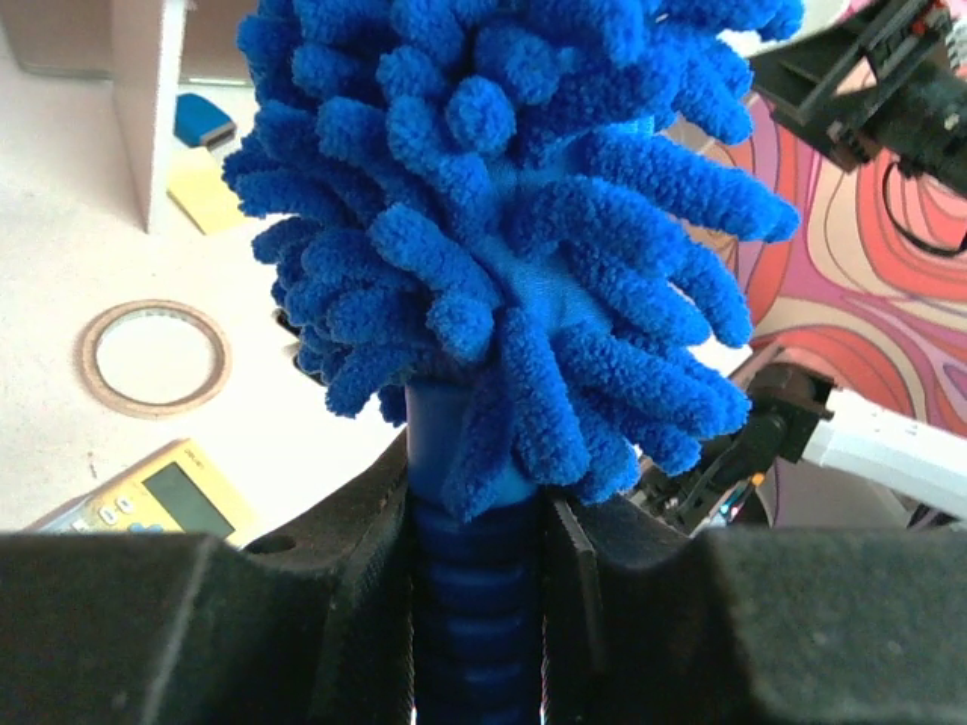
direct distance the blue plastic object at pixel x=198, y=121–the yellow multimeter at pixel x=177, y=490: 13.0 in
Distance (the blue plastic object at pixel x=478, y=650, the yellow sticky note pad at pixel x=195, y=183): 19.9 in
